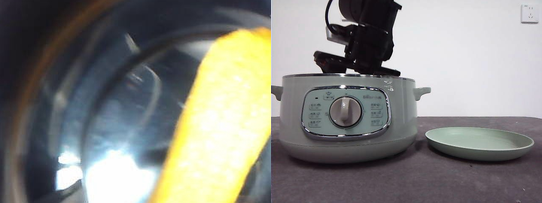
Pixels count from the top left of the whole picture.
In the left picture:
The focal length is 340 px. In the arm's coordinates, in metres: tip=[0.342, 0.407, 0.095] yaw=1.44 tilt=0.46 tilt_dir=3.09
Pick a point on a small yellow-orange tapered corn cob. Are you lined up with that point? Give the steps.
Small yellow-orange tapered corn cob: at (220, 160)
Spot straight below the gripper: (183, 187)
Gap right in the image: about 0.013 m
Gap up in the image: about 0.012 m
Image right, in the arm's axes = (cos(yaw), sin(yaw)) = (cos(1.44), sin(1.44)) = (0.130, 0.991)
Image up, in the arm's axes = (-sin(yaw), cos(yaw)) = (-0.991, 0.130)
Move = gap right * image right + gap up * image up = 0.013 * (0.130, 0.991) + 0.012 * (-0.991, 0.130) = (-0.010, 0.014) m
New position = tip + move = (0.342, 0.407) + (-0.010, 0.014) = (0.332, 0.421) m
Distance to move = sqrt((-0.010)^2 + 0.014^2) = 0.017 m
Lined up (within 0.02 m)? 0.017 < 0.02, so yes
